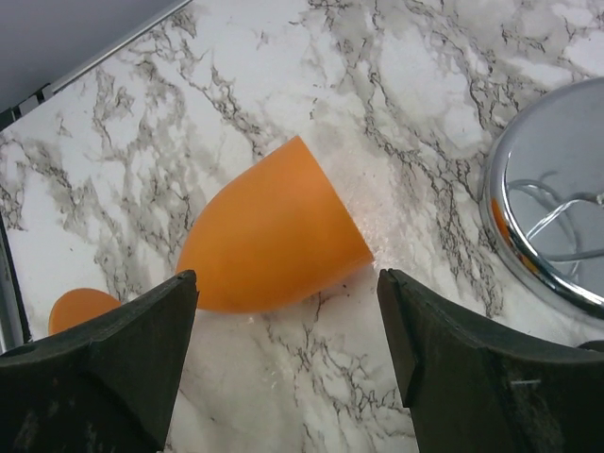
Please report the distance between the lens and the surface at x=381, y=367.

22.0 centimetres.

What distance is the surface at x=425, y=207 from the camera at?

23.9 centimetres.

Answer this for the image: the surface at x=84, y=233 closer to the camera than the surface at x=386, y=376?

No.

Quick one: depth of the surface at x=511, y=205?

21.3 centimetres.

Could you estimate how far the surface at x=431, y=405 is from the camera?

9.5 centimetres.

